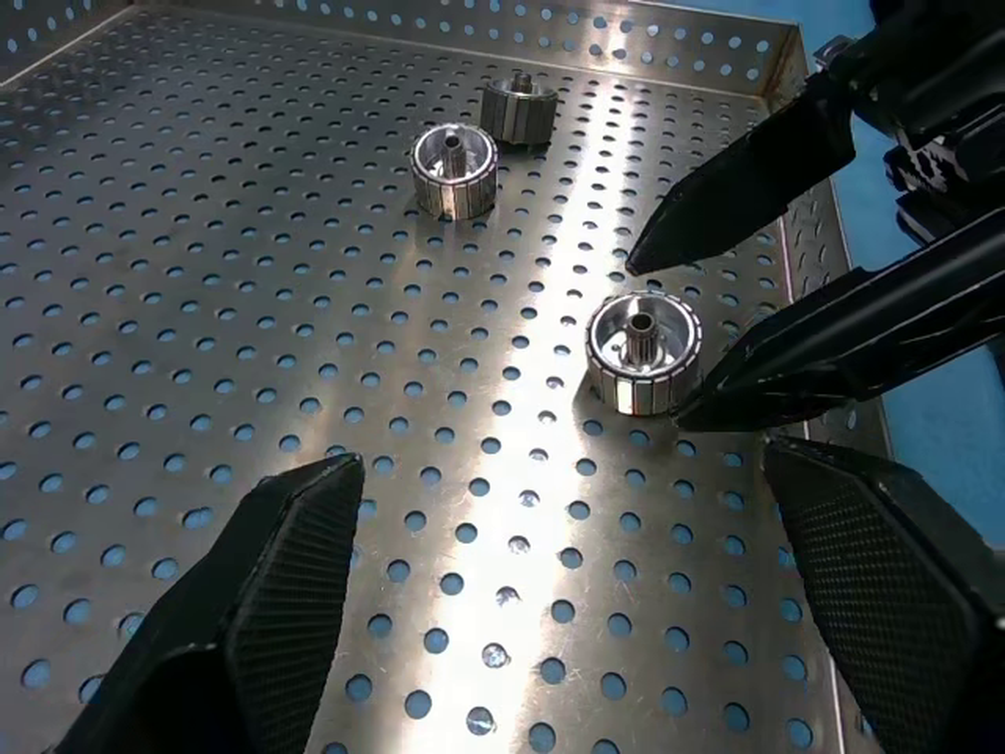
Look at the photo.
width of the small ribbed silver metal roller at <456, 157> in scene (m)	0.034
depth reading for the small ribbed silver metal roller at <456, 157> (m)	0.258
